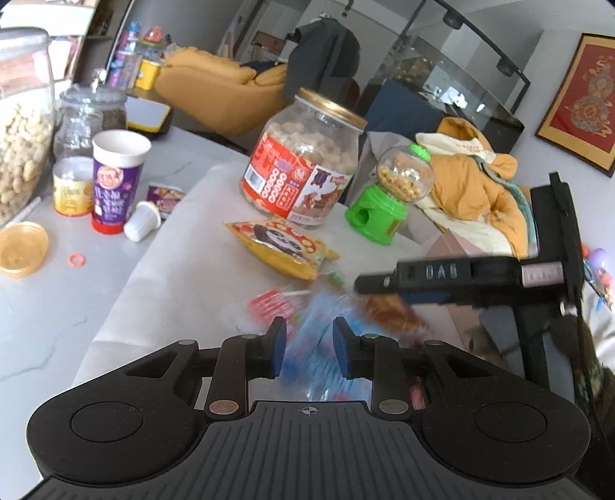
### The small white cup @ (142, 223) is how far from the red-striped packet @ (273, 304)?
Straight-line distance, the red-striped packet @ (273, 304) to the small white cup @ (142, 223): 25.6cm.

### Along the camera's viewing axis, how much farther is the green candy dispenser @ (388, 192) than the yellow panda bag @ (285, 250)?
Seen from the camera, the green candy dispenser @ (388, 192) lies further off than the yellow panda bag @ (285, 250) by about 16.1cm.

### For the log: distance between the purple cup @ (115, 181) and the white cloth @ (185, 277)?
In the real scene, the purple cup @ (115, 181) and the white cloth @ (185, 277) are separated by 20.3cm, point to point.

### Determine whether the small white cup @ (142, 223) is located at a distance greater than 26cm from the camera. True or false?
True

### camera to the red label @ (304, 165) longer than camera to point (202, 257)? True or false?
True

